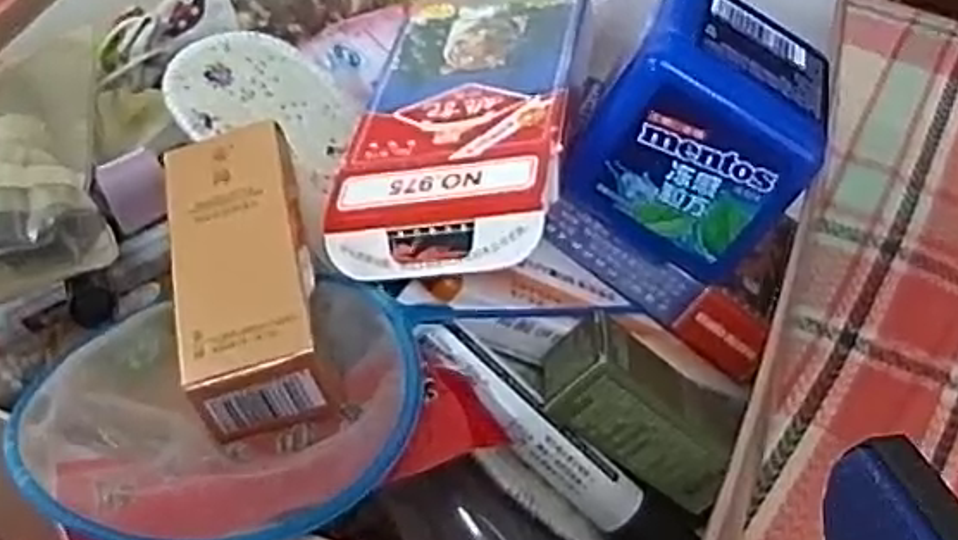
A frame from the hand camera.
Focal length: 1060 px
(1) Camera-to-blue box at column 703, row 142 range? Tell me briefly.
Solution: Close to 9.8 inches.
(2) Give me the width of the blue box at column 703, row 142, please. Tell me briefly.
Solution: roughly 2.2 inches
